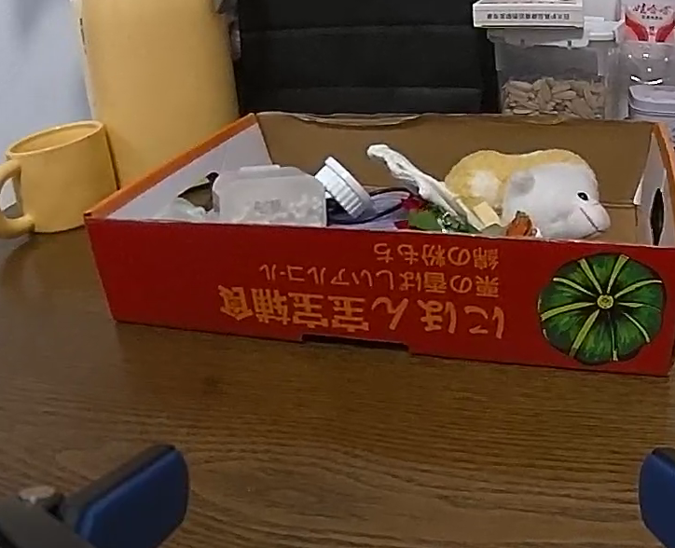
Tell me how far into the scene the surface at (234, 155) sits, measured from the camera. about 54.1 cm
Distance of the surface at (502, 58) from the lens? about 61.2 cm
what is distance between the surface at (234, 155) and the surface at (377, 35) about 21.7 cm
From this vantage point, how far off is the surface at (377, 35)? about 65.7 cm
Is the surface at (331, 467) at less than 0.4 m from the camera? yes
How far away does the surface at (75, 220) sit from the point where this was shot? about 59.0 cm
